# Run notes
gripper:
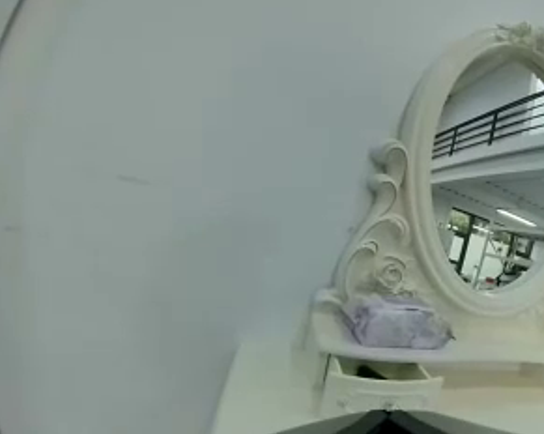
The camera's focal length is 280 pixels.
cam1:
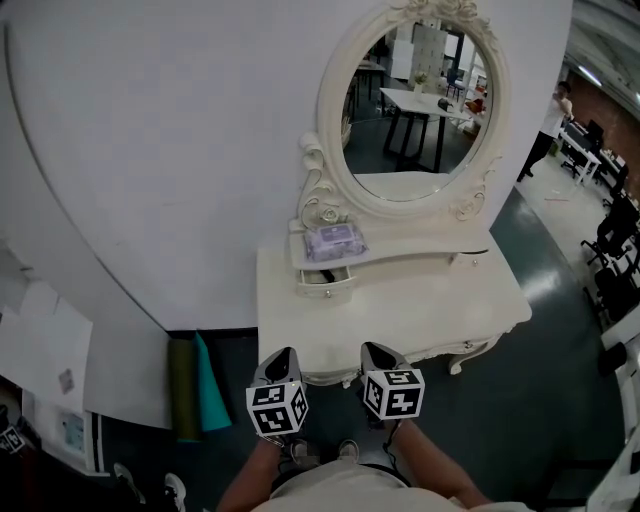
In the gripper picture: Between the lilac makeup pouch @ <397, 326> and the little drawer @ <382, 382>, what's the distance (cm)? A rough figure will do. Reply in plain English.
9 cm
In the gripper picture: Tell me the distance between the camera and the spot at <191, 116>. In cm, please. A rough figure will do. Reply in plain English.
I'd estimate 52 cm.
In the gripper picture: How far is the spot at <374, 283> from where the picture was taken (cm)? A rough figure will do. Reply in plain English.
It's about 46 cm away.
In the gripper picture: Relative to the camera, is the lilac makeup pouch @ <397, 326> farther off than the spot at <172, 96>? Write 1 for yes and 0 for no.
0
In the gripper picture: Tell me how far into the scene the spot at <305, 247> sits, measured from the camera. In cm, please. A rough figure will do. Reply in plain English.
51 cm or so.
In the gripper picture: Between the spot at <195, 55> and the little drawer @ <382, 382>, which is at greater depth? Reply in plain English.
The spot at <195, 55>.
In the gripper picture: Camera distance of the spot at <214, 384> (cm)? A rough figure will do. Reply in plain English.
Looks like 52 cm.
